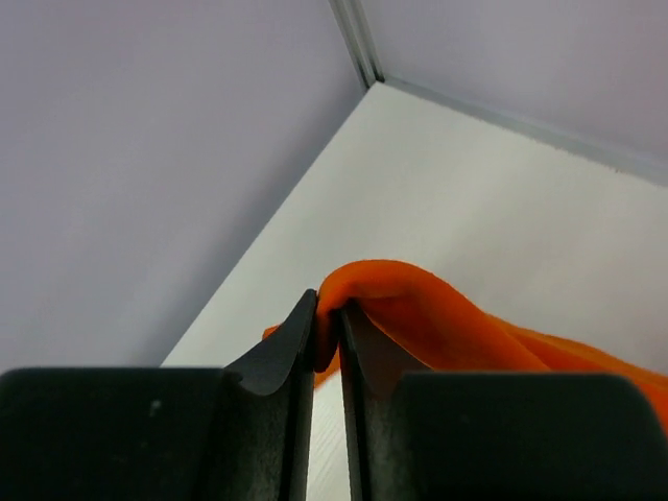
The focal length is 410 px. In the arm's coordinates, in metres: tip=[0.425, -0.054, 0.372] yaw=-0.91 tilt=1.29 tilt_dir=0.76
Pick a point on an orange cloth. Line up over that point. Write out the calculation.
Orange cloth: at (413, 307)
Going straight down, the gripper lands at: (435, 384)
Gap right in the image ≈ 0.028 m, after correcting for the viewing angle (in raw pixels, the point is left of the landing spot)
Gap up in the image ≈ 0.001 m
Image right, in the arm's axes = (cos(yaw), sin(yaw)) = (cos(-0.91), sin(-0.91)) = (0.614, -0.790)
Image up, in the arm's axes = (-sin(yaw), cos(yaw)) = (0.790, 0.614)
Move = gap right * image right + gap up * image up = 0.028 * (0.614, -0.790) + 0.001 * (0.790, 0.614) = (0.018, -0.022) m
Target = tip + move = (0.425, -0.054) + (0.018, -0.022) = (0.443, -0.076) m
Length of the move = sqrt(0.018^2 + (-0.022)^2) = 0.028 m
Already lined up (within 0.02 m)? 0.028 >= 0.02, so no
